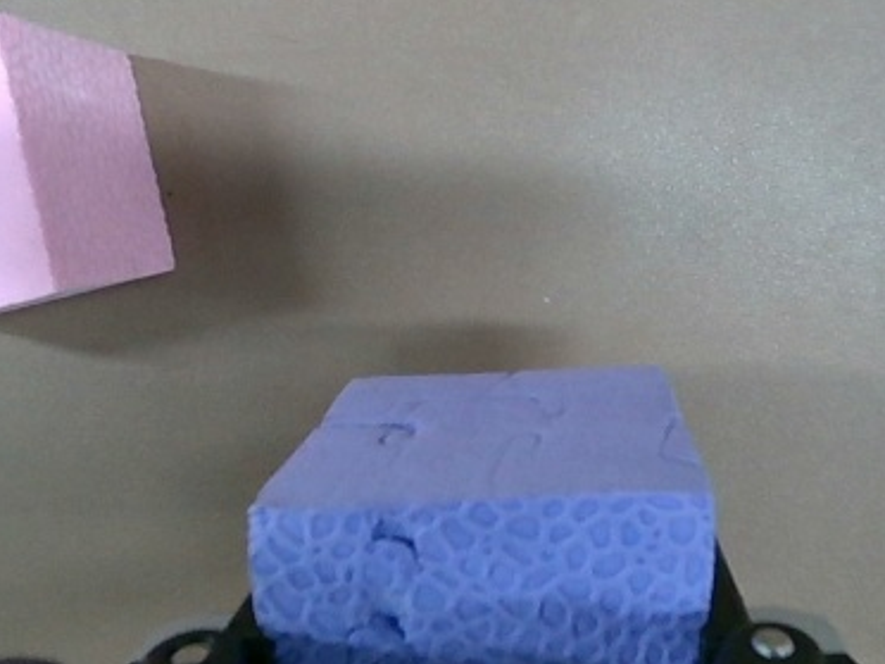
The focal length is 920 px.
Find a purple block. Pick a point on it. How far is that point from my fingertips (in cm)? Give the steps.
Where the fingertips would meet: at (506, 551), depth ≈ 16.4 cm
Purple block: at (484, 546), depth ≈ 11.7 cm
Forward = object depth - fingertip depth = 11.7 - 16.4 = -4.7 cm
Right of the fingertips ≈ 0.0 cm
Down from the fingertips ≈ -1.8 cm
Distance = √(forward² + right² + down²) = √((-4.7)² + 0.0² + (-1.8)²) = 5.0 cm
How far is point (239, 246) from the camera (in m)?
0.243
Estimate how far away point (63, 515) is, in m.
0.244
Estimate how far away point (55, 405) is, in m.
0.243
